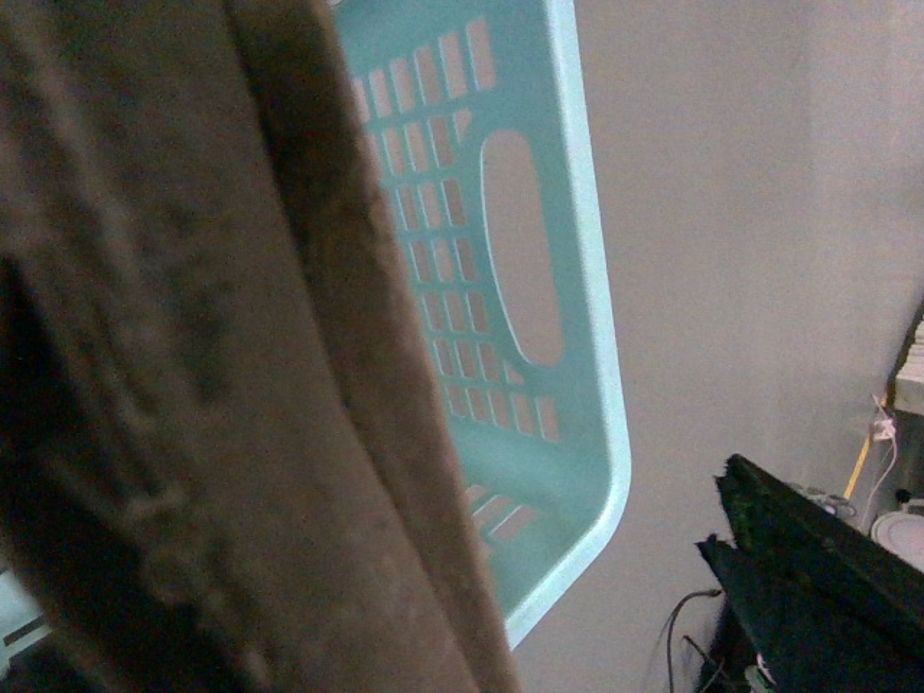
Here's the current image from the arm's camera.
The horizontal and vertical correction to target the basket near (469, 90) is 1 centimetre to the left and 4 centimetres up.
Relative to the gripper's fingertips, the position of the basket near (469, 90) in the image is higher.
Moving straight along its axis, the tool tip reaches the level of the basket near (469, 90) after 18 centimetres.
